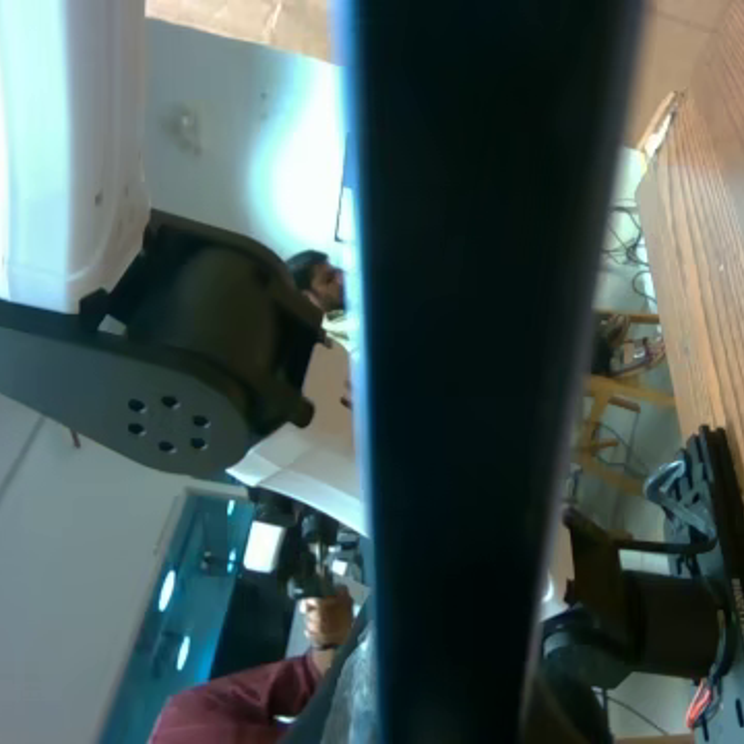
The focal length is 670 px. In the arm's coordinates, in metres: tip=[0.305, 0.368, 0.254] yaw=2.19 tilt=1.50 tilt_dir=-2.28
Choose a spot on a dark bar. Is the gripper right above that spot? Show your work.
Dark bar: at (480, 311)
Spot straight below the gripper: right of the picture
Error right in the picture: about 0.060 m (measured in the arm's xy plane; from this camera angle, the point appears left of the landing spot)
Error up in the picture: about -0.014 m
Picture right, in the arm's axes = (cos(yaw), sin(yaw)) = (cos(2.19), sin(2.19)) = (-0.580, 0.814)
Picture up, in the arm's axes = (-sin(yaw), cos(yaw)) = (-0.814, -0.580)
Move = error right * picture right + error up * picture up = 0.060 * (-0.580, 0.814) + (-0.014) * (-0.814, -0.580) = (-0.023, 0.057) m
Target = tip + move = (0.305, 0.368) + (-0.023, 0.057) = (0.282, 0.425) m
Length of the move = sqrt((-0.023)^2 + 0.057^2) = 0.061 m
Lined up (within 0.02 m)? 0.061 >= 0.02, so no
